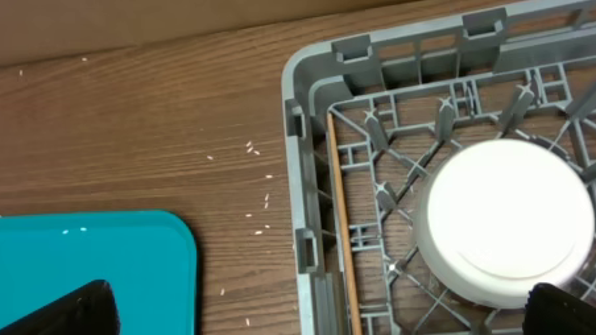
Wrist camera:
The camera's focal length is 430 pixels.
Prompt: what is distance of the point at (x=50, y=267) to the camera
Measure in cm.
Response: 46.3

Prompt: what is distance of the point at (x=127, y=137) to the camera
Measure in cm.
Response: 47.8

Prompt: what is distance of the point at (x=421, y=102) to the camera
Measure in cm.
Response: 38.2

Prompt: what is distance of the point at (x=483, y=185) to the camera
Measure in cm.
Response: 26.7

